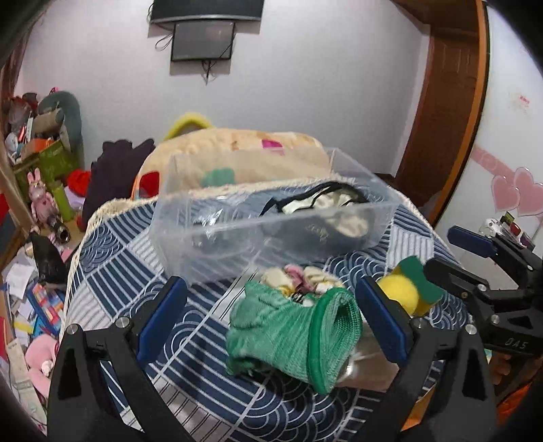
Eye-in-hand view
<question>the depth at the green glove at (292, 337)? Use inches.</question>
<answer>~3.7 in</answer>
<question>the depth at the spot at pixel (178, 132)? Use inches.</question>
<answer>~50.2 in</answer>
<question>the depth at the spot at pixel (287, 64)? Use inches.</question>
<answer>~47.3 in</answer>
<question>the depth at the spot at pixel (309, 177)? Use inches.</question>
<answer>~13.6 in</answer>
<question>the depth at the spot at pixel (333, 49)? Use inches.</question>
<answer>~46.0 in</answer>
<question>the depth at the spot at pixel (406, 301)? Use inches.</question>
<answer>~5.7 in</answer>
